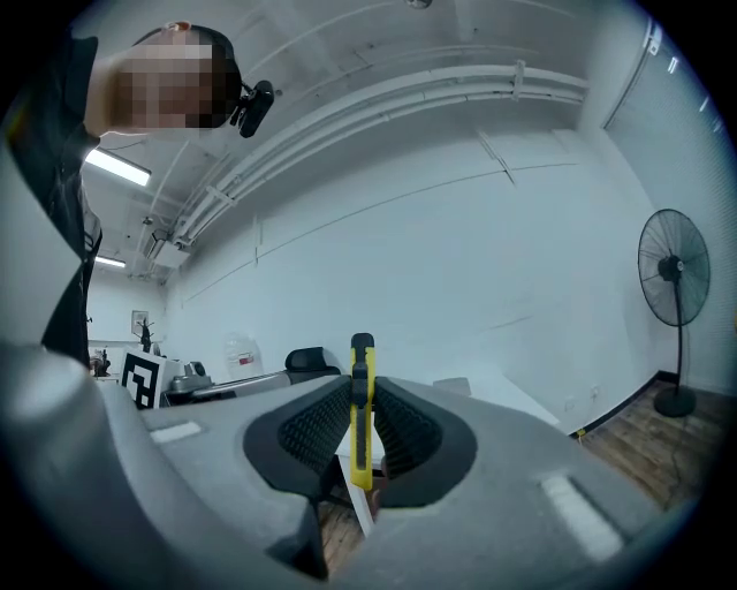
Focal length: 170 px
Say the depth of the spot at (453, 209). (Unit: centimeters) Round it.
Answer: 112 cm.
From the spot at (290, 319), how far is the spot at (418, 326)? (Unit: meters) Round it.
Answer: 1.08 m.
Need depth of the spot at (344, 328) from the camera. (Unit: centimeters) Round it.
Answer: 128 cm.
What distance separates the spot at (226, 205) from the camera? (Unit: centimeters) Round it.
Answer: 156 cm.
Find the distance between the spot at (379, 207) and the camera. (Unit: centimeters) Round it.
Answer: 132 cm.
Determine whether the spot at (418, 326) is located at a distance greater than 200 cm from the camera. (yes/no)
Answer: No.
